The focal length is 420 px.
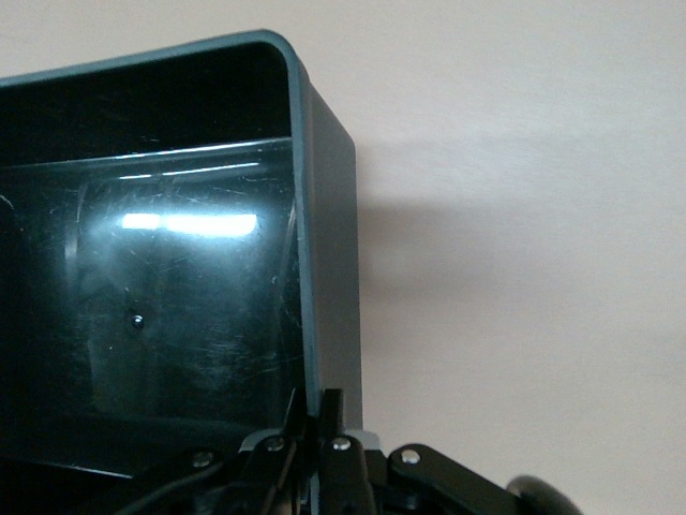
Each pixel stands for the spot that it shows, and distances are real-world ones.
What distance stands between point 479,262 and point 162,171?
0.220 m

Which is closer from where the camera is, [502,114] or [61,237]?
[502,114]

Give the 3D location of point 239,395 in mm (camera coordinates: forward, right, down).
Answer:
(270, -69, 89)

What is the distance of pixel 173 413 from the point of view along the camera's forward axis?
285 millimetres

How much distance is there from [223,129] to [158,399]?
0.192 metres

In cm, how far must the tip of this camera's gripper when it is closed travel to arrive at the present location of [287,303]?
10.0

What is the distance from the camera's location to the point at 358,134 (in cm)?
29.1

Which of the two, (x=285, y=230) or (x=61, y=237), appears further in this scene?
(x=61, y=237)

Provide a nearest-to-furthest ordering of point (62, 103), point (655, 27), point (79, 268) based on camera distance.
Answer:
point (62, 103) → point (655, 27) → point (79, 268)

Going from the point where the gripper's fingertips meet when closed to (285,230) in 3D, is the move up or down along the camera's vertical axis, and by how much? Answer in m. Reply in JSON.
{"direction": "up", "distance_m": 0.077}

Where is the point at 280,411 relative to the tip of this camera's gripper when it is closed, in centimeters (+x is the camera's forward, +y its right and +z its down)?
(9.8, -3.1, 3.6)

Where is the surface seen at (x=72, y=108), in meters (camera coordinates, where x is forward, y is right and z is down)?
(0.181, -0.120, -0.066)

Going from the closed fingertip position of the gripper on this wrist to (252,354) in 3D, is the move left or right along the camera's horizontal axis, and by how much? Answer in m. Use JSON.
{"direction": "left", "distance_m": 0.049}

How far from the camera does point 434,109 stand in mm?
279

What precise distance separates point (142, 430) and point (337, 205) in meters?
0.231

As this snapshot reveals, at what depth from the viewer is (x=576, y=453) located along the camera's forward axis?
11.75 inches

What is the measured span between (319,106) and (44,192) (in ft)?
0.807

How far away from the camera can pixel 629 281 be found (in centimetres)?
27.4

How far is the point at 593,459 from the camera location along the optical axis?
297 mm

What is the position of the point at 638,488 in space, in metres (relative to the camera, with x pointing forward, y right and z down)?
(0.294, 0.209, 0.164)

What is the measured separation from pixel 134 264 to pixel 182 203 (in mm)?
58

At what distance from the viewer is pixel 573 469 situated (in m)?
0.301

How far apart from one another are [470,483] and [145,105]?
18.5cm

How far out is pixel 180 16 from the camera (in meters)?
0.300

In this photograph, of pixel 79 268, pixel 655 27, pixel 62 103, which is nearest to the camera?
pixel 62 103

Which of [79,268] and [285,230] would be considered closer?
[285,230]

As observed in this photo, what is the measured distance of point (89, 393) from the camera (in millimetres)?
302
